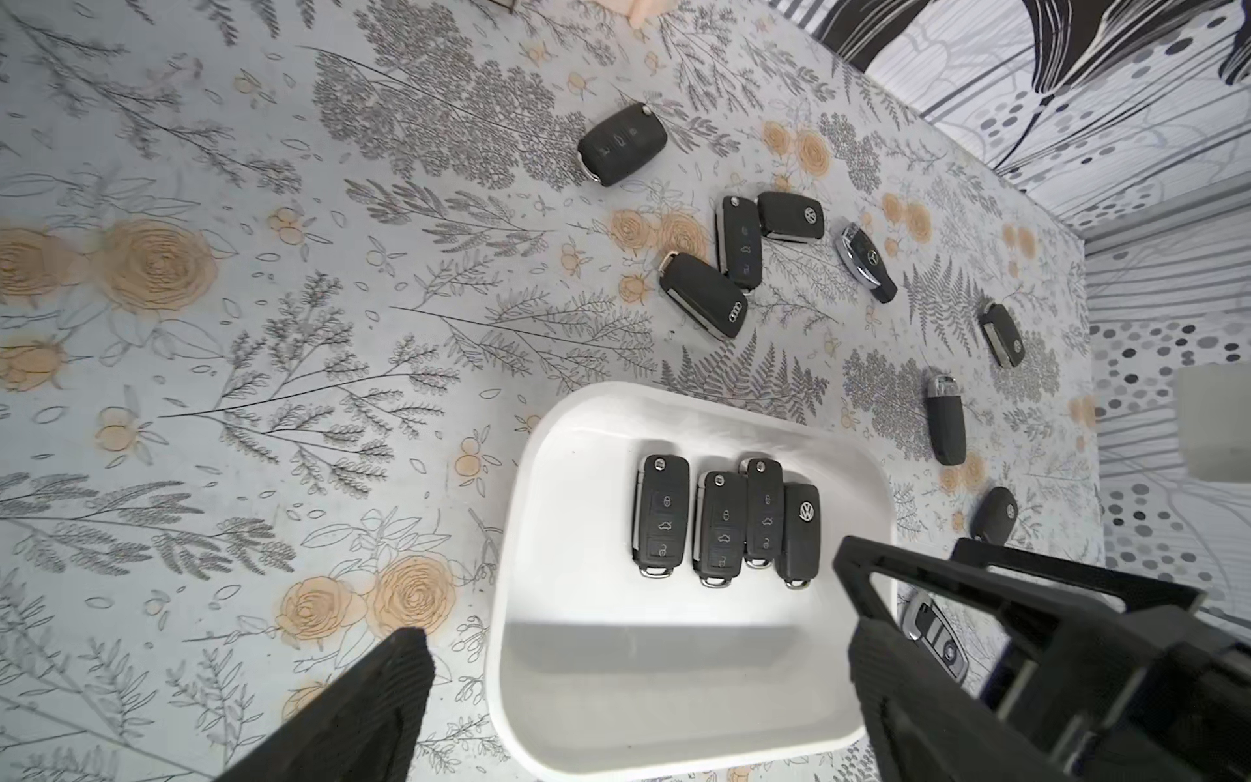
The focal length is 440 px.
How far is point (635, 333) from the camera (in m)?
0.295
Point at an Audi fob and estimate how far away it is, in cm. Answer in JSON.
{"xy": [705, 294], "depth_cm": 30.1}
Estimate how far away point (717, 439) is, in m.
0.293
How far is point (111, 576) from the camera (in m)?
0.179
